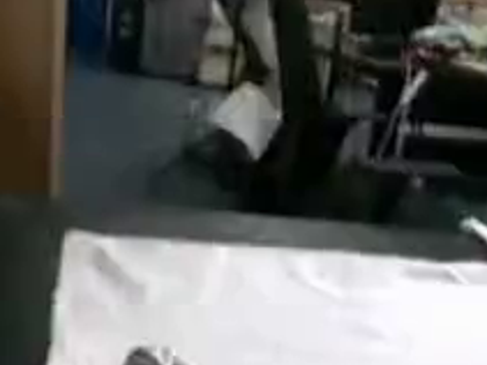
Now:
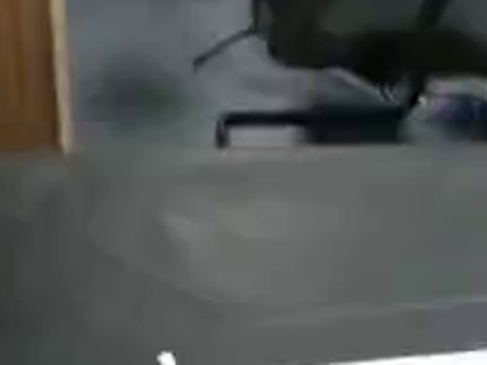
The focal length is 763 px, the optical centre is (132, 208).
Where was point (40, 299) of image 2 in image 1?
out of view
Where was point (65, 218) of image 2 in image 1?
[16, 221]
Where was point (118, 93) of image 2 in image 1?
hidden
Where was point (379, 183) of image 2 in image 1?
[228, 226]
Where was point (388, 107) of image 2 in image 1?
hidden
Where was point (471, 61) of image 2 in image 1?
hidden
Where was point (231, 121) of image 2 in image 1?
hidden
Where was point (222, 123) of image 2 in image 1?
hidden
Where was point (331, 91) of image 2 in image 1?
hidden
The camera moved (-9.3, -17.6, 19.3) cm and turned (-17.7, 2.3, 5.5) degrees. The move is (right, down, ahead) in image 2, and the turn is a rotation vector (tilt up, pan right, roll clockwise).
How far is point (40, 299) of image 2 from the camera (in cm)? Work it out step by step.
Match in image 1: out of view, so can't triangulate
Depth ~ 35.6 cm
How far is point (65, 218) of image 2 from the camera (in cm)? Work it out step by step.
Match in image 1: (16, 221)
Lens distortion: small
Corrected for the turn = (16, 221) rotated by (17.7, -2.3, -5.5) degrees = (-31, -8)
Shift in y = -8 - 218 = -226 px
Pixels from centre = -8 - 208 = -216 px
Depth = (focal length * move down - pixels from centre * move ahead) / shift = (763 * (-17.6) - (-216) * 19.3) / (-226) = (-13428.8 - (-4168.8)) / (-226) = -9260 / (-226) = 41.0 cm
